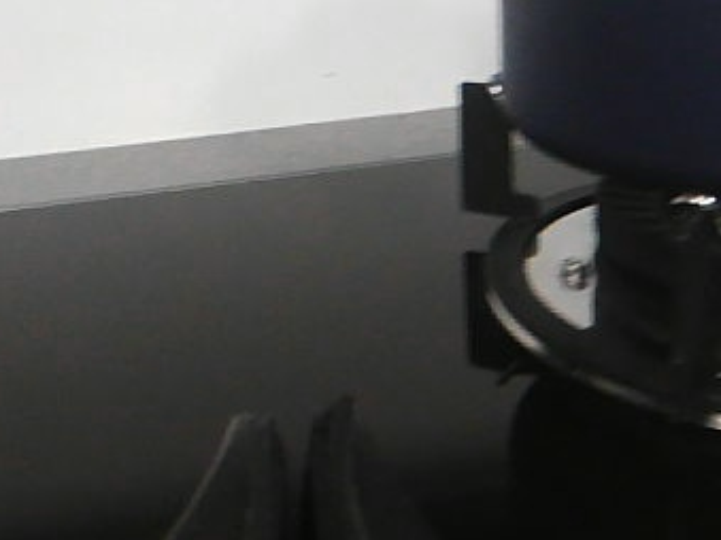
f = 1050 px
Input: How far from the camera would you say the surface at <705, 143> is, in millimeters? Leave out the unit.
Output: 257
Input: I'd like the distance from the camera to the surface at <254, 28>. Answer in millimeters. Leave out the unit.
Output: 545
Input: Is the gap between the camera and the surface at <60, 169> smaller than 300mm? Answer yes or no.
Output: No
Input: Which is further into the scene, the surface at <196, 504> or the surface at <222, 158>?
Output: surface at <222, 158>
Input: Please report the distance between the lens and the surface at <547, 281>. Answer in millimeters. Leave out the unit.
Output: 349
